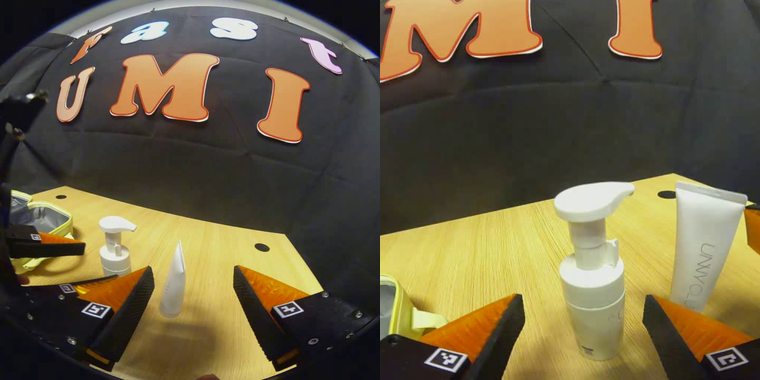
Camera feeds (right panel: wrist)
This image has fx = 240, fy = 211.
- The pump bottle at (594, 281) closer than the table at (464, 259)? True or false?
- True
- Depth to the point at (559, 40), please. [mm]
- 436 millimetres
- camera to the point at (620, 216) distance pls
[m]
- 0.496 metres
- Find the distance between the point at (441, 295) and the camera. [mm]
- 306 millimetres
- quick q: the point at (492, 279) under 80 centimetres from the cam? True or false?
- True
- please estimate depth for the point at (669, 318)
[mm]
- 102 millimetres
